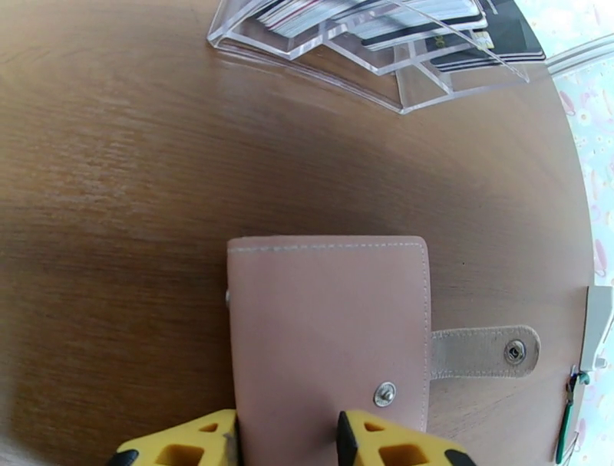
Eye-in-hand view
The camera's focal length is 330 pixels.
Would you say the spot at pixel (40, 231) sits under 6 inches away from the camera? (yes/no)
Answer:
yes
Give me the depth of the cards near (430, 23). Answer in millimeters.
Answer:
85
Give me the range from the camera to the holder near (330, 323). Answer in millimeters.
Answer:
88
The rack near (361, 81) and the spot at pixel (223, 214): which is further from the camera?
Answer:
rack near (361, 81)
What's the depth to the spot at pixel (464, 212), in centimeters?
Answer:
15
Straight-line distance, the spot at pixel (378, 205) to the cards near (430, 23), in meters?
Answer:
0.08
